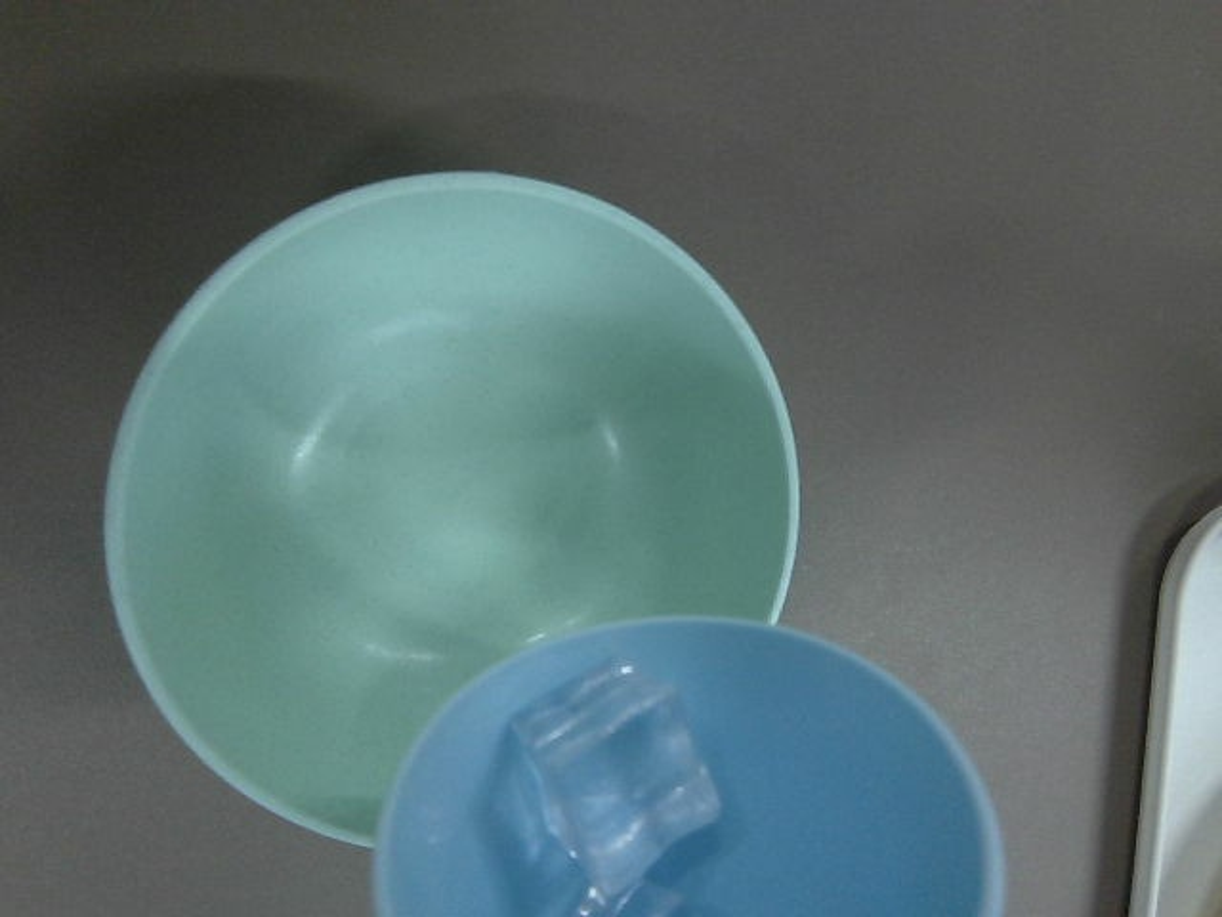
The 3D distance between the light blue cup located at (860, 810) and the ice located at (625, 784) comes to 0.043 metres.
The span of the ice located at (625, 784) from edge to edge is 0.031 metres.
